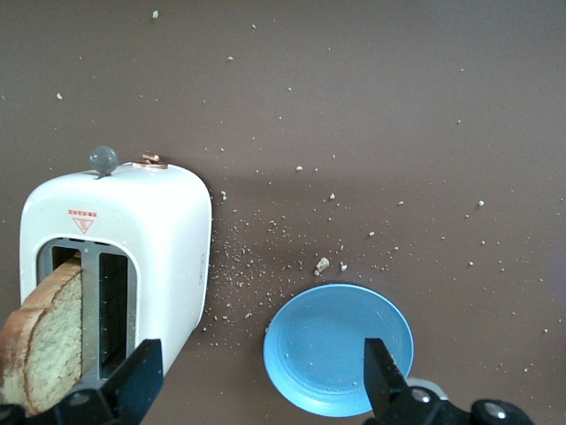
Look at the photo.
Ranking pixel (x=306, y=321) and the toaster at (x=133, y=240) by depth, the farther comes out as pixel (x=306, y=321).
The distance between the lens and pixel (x=26, y=61) is 407 millimeters.
Pixel (x=510, y=100) lies at roughly 396 millimeters from the camera.
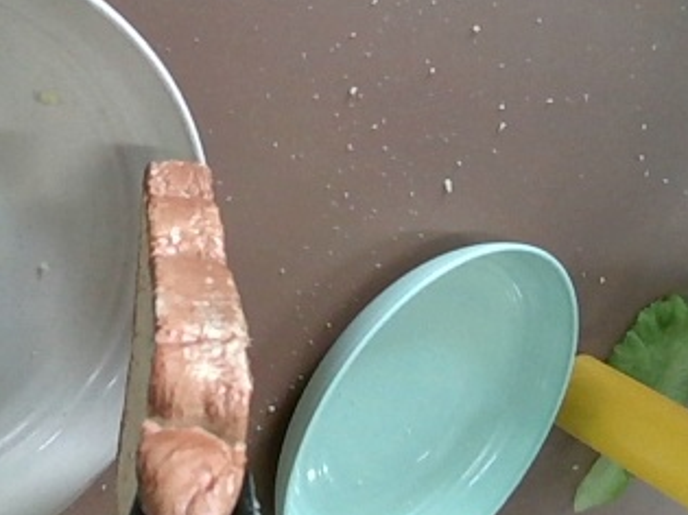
Ranking the mint plate at (x=429, y=396) and pixel (x=186, y=169) by depth, the farther comes out as the mint plate at (x=429, y=396).
The distance between the lens and pixel (x=79, y=358) is 291 millimeters.
Pixel (x=99, y=86) lies at roughly 247 millimeters from the camera.
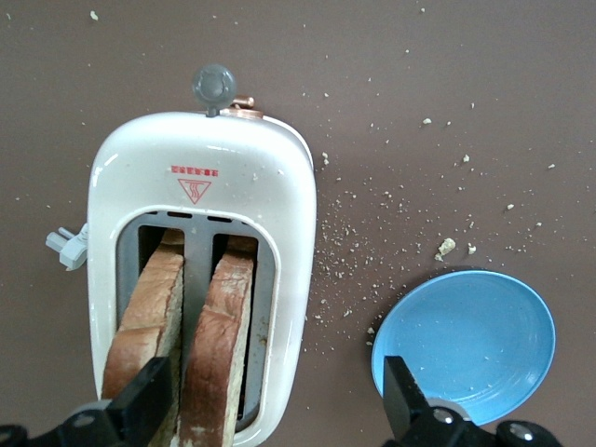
Ranking the blue plate at (x=466, y=340) and pixel (x=188, y=265) by depth, the farther comes out as the blue plate at (x=466, y=340).
The distance between the lens and pixel (x=467, y=109) is 334 millimeters.
Pixel (x=479, y=422) lies at roughly 407 millimeters from the camera.
